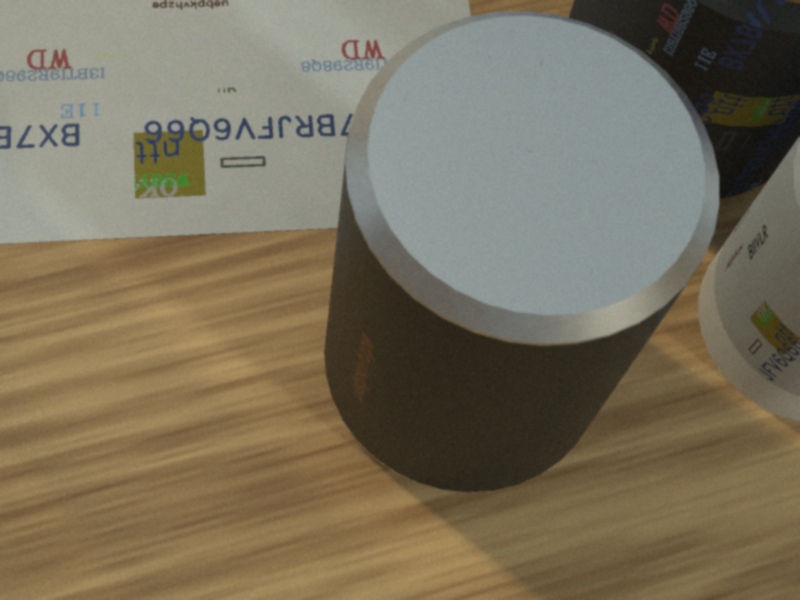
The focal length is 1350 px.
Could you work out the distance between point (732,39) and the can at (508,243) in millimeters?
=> Roughly 96 mm
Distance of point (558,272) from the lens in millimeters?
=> Roughly 252 mm
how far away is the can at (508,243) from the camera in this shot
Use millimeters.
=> Roughly 253 mm
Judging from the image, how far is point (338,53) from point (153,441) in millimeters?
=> Roughly 128 mm
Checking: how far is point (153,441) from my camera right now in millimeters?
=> Roughly 345 mm
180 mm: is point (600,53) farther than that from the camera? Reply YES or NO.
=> YES
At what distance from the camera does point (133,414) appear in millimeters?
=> Roughly 348 mm
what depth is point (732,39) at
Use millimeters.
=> Roughly 313 mm
